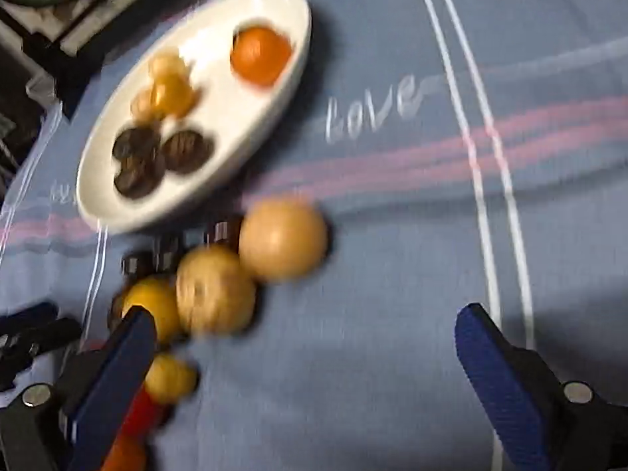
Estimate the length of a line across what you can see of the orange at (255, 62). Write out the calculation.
Physical size ≈ 4.1 cm
Edge pixels: (247, 82), (271, 28)
Size in pixels = √((271 − 247)² + (82 − 28)²) = 59 px
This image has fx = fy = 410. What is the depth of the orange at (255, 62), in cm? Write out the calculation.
Depth = focal length × physical size / size in pixels = 410 × 4.1 / 59 = 28.5 cm
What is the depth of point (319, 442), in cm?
15.2
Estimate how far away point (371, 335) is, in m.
0.17
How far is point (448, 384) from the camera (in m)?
0.14
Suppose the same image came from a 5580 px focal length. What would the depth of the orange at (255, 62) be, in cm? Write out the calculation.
Depth = focal length × physical size / size in pixels = 5580 × 4.1 / 59 = 387.8 cm
